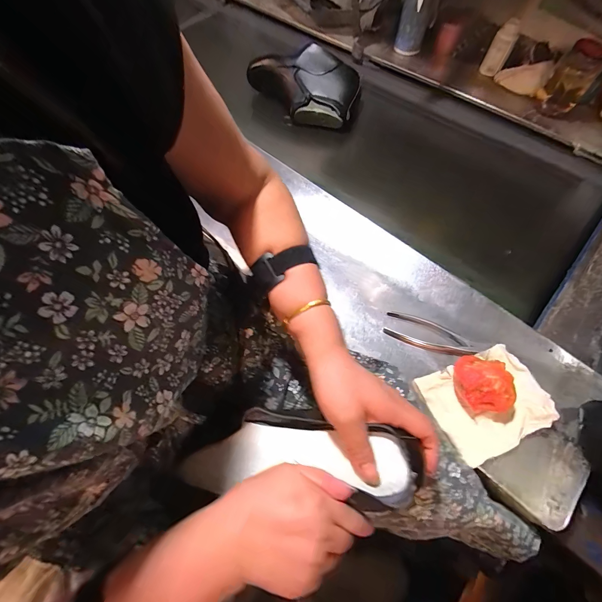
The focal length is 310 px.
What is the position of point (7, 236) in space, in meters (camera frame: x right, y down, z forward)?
(-0.125, -0.027, 0.132)

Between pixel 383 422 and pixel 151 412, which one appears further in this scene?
pixel 383 422

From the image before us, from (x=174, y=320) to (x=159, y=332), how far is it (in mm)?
15

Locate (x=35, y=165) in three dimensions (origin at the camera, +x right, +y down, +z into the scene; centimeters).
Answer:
(-11.6, -5.9, 13.5)

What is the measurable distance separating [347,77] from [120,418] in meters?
0.833

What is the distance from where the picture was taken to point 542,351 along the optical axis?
1.504 ft

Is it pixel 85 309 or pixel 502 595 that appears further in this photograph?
pixel 502 595

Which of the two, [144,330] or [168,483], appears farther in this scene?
[168,483]

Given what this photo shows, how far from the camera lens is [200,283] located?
0.844 feet

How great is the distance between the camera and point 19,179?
13.2cm

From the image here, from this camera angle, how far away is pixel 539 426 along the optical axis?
40.3 cm

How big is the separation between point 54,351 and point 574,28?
3.722 ft

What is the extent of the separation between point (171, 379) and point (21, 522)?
4.39 inches

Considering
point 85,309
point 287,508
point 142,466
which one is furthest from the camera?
point 142,466

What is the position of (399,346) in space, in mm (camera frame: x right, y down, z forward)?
(151, 70, 474)

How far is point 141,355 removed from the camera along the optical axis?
8.23 inches

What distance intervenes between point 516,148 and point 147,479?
0.941m

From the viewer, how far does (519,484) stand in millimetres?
385

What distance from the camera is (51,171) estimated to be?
5.54 inches

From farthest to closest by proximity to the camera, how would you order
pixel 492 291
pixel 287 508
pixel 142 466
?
pixel 492 291
pixel 142 466
pixel 287 508

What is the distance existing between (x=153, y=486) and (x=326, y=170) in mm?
747

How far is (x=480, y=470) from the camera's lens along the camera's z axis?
396mm

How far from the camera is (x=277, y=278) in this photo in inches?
12.68
